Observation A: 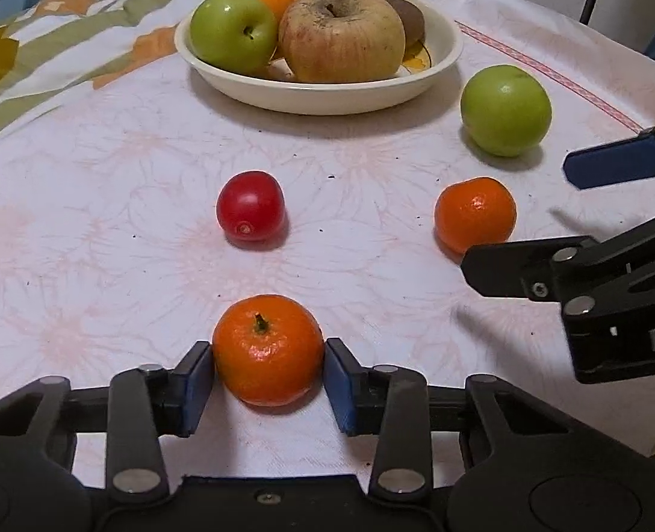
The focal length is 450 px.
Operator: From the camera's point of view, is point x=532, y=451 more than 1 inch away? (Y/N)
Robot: Y
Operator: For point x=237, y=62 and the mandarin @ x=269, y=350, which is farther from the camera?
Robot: Point x=237, y=62
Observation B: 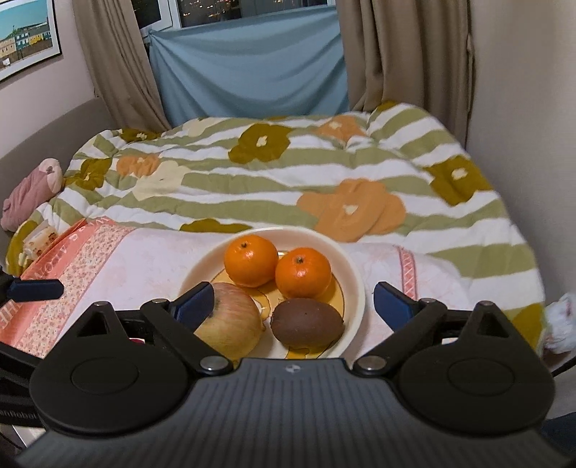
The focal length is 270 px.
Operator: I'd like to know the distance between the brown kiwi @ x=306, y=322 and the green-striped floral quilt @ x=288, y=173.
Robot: 25 inches
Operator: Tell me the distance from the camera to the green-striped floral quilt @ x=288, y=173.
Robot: 32 inches
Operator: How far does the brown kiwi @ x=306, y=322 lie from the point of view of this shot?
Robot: 9 inches
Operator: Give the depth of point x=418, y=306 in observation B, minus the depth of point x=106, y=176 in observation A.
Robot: -5 inches
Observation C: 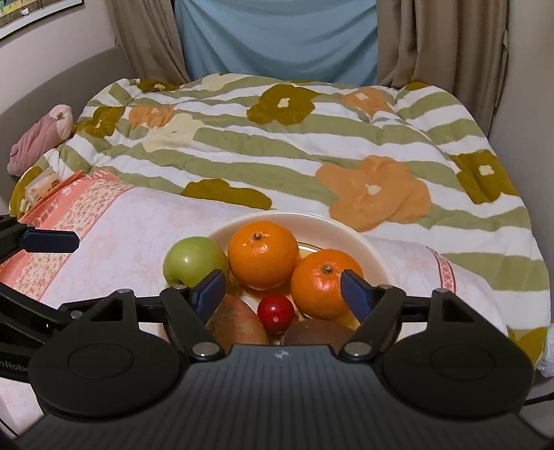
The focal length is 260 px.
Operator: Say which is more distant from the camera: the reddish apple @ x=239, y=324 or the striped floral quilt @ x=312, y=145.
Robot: The striped floral quilt
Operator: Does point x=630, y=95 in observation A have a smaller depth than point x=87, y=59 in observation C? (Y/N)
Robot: Y
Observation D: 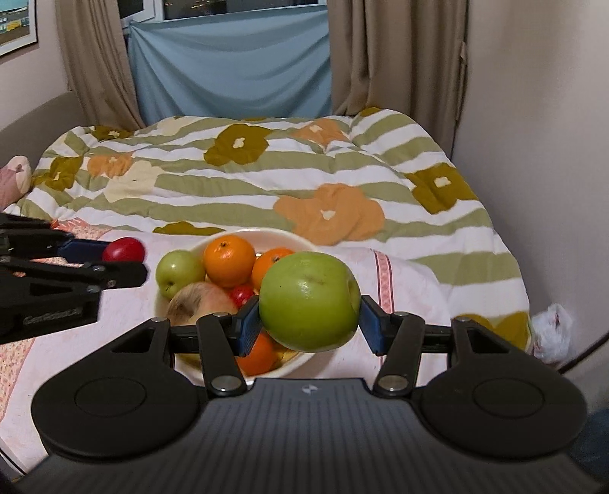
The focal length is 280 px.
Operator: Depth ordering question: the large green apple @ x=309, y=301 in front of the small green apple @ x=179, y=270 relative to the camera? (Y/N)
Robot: Y
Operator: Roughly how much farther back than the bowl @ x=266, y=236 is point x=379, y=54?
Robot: 24 inches
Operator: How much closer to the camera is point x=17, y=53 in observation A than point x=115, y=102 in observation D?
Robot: 24 inches
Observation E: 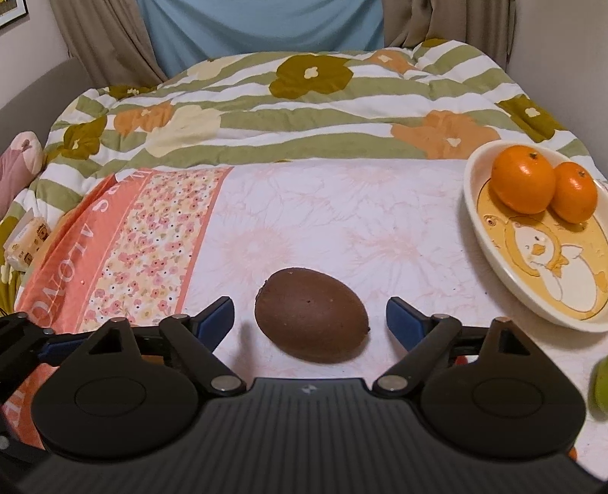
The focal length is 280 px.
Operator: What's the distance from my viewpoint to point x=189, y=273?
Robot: 8 inches
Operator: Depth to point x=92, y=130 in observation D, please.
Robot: 44 inches
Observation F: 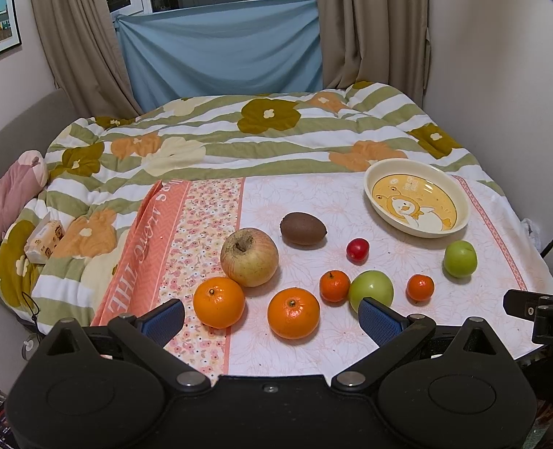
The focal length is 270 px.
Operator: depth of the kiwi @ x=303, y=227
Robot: 15 inches
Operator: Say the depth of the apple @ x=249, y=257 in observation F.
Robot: 12 inches
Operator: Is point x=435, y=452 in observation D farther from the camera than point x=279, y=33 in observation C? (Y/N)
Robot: N
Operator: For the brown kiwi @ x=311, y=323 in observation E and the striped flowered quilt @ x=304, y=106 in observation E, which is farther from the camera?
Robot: The striped flowered quilt
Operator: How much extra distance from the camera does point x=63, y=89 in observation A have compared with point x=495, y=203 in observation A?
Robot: 16 inches
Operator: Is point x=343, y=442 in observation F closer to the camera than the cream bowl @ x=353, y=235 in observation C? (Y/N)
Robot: Y
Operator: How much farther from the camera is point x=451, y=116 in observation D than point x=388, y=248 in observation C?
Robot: 35 inches
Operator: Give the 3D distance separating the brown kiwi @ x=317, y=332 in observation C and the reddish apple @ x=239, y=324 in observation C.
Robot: 2 inches
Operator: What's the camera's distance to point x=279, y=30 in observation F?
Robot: 49 inches
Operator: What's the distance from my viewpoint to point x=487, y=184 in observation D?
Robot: 38 inches
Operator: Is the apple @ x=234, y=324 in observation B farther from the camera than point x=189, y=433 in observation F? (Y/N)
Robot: Y
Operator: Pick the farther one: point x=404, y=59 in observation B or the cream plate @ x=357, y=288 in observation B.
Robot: Point x=404, y=59 in observation B
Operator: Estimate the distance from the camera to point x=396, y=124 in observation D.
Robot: 38 inches
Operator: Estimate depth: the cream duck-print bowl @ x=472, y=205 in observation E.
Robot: 7 inches
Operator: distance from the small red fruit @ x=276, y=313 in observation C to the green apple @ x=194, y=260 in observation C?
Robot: 3 inches
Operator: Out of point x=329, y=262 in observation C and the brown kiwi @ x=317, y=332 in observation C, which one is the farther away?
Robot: Point x=329, y=262 in observation C
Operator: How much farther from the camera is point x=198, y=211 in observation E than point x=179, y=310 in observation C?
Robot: 7 inches
